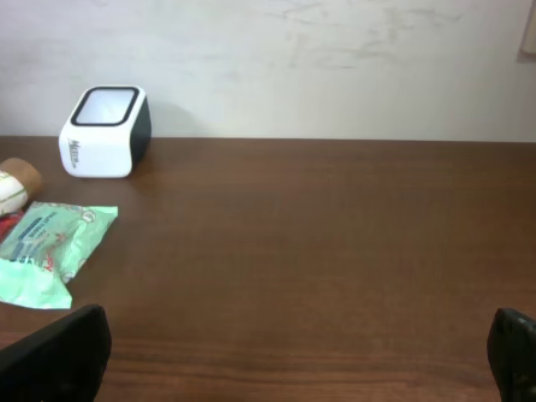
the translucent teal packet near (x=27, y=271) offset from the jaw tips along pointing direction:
17 centimetres
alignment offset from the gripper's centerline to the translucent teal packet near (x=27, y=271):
left: 21 centimetres, then down: 12 centimetres
